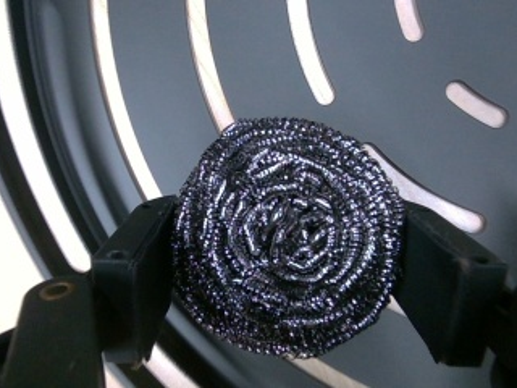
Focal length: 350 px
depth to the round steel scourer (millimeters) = 79
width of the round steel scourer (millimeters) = 52
